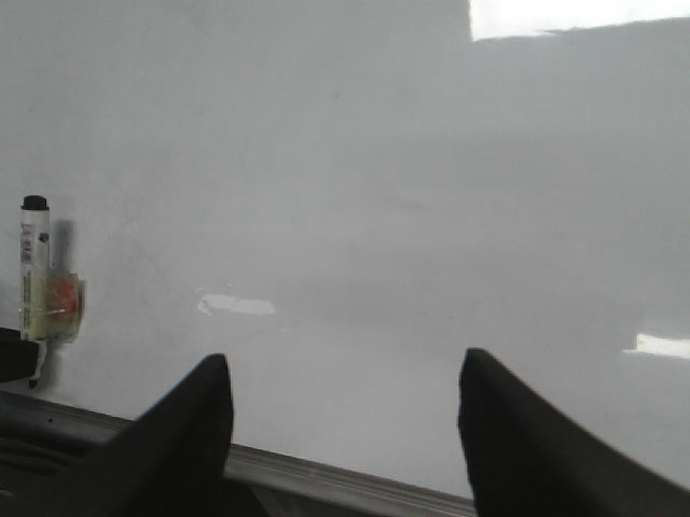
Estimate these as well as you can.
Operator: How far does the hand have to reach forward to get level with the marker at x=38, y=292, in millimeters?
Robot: approx. 224 mm
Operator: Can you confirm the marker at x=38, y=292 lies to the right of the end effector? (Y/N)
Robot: N
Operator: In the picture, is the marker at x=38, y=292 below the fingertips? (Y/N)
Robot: N
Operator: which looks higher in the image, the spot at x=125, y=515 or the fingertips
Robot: the fingertips
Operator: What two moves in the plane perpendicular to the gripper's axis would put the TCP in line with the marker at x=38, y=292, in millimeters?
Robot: 203 mm to the left, 81 mm down
